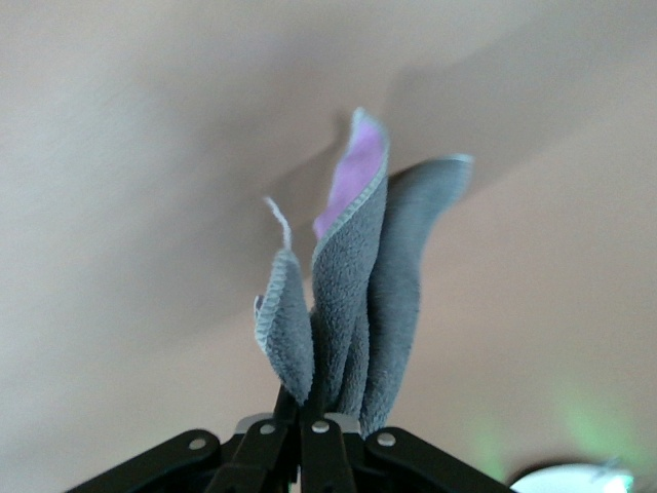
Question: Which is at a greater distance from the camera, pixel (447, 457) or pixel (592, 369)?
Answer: The farther one is pixel (592, 369).

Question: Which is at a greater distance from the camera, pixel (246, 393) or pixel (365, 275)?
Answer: The farther one is pixel (246, 393).

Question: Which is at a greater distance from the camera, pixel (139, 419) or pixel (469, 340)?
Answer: The farther one is pixel (139, 419).

